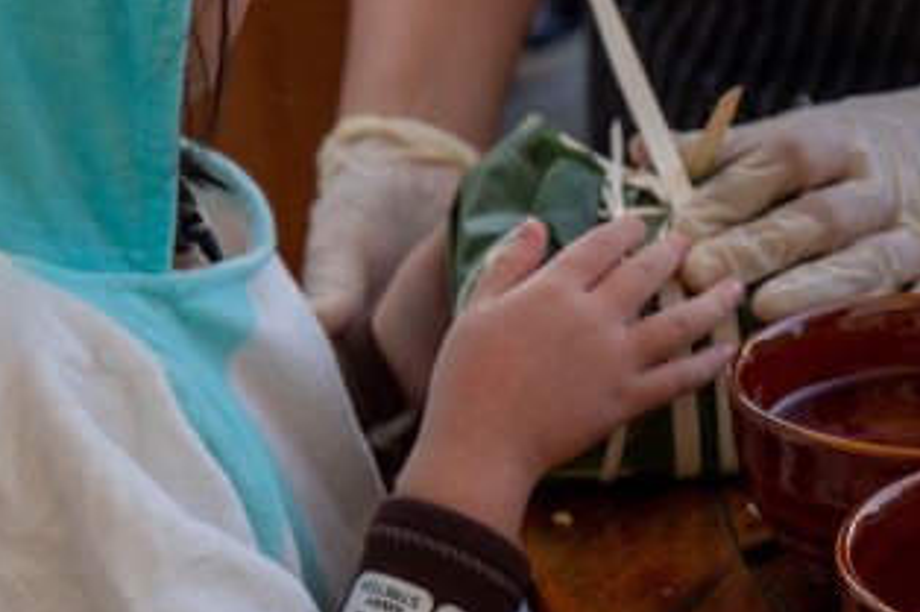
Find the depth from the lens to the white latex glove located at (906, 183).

1.463 meters

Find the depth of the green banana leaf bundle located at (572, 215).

1.423 meters

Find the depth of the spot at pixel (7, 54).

1.277 meters

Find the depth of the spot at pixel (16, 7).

1.275 meters

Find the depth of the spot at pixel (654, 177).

1.437 meters

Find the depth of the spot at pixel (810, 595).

1.299 meters

